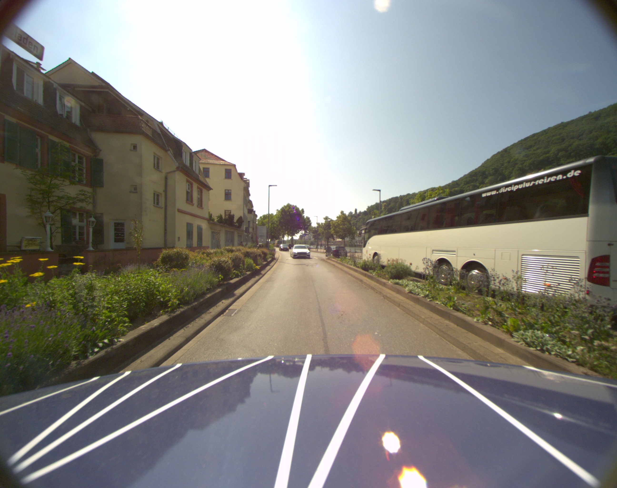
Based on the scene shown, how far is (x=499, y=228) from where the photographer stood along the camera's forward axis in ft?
20.5

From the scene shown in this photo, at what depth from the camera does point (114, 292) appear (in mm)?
3629

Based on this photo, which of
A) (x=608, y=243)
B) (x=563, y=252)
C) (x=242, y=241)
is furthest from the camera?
(x=242, y=241)

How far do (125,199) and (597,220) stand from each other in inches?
745

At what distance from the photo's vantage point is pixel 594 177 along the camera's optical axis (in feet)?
13.8

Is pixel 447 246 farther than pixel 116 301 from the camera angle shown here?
Yes

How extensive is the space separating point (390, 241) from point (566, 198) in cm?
690

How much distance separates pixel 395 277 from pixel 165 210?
15987 mm

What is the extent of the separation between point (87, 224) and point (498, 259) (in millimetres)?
15091

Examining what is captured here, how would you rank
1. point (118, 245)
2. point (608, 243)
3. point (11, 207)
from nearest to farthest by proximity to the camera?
point (608, 243)
point (11, 207)
point (118, 245)

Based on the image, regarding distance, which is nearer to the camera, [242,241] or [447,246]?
[447,246]

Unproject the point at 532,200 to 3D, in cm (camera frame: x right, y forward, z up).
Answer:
(718, 698, 149)

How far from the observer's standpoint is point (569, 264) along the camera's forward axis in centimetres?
448

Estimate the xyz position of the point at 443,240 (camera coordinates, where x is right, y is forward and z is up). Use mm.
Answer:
(5005, 8100, 217)

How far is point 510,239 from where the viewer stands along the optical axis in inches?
223

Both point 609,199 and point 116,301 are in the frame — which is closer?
point 116,301

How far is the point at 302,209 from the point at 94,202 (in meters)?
62.8

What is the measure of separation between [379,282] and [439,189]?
15.0 metres

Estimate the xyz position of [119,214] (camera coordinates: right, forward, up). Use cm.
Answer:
(-1145, 1302, 191)

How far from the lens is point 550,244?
4.80m

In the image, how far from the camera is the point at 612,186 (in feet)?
13.0

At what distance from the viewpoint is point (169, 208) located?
15.6 m

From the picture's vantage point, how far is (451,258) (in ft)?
25.2
